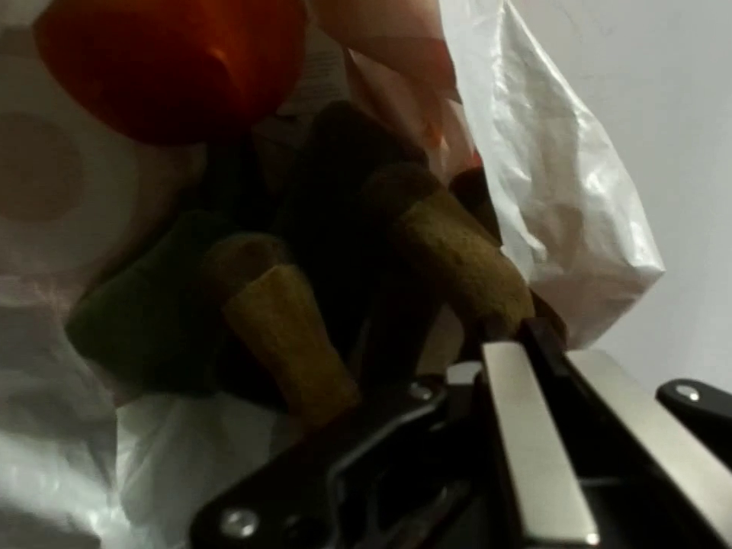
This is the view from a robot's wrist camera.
If I'm looking through this camera, how far away is the spot at (418,386), in cm?

Approximately 11.9 cm.

Guess how far the spot at (490,100) is from the lens. In cm, please.

Approximately 17.2 cm.

As seen in the photo, which lies farther from the camera: the spot at (66,232) or the glossy red radish at (174,69)?

The spot at (66,232).

For this image, is the camera closer to the spot at (97,266) or not, when compared with the spot at (540,422)? Answer yes or no.

No.

depth of the spot at (543,159)
In cm, please.

Approximately 17.2 cm.

